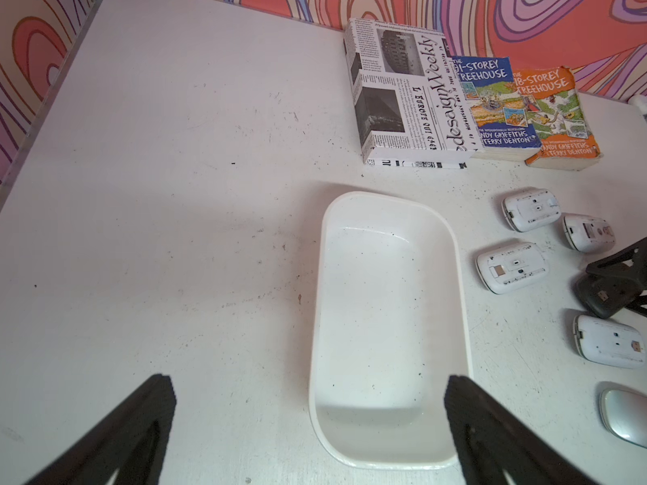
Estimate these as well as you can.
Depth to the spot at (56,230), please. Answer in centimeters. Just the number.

28.9

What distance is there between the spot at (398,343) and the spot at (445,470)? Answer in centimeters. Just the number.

12.7

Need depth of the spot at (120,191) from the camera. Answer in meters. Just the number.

0.316

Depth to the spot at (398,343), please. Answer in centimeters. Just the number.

32.8

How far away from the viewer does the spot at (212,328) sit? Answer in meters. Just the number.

0.291

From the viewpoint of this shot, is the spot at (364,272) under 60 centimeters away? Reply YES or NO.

YES

